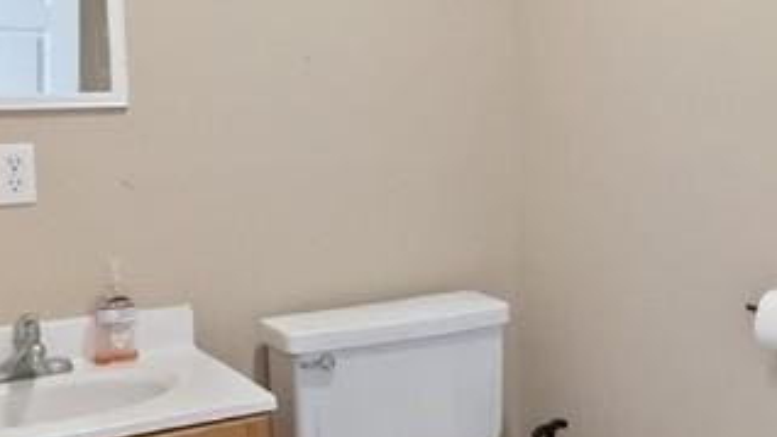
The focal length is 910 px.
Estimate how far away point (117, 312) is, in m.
1.77
